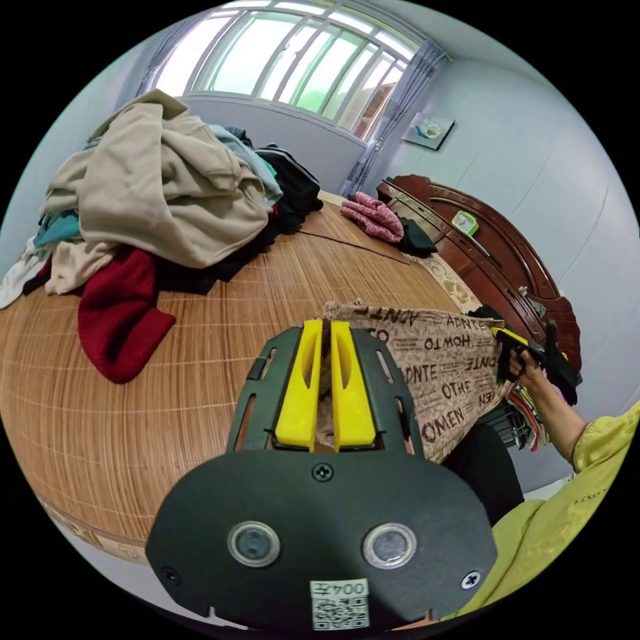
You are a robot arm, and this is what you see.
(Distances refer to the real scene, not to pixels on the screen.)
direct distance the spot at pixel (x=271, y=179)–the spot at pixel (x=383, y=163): 8 ft
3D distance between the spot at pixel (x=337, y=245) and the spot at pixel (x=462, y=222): 5 ft
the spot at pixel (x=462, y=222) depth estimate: 4 ft
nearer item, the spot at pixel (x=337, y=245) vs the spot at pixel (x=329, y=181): the spot at pixel (x=337, y=245)
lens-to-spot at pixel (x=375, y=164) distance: 6 ft
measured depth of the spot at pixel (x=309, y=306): 2 ft
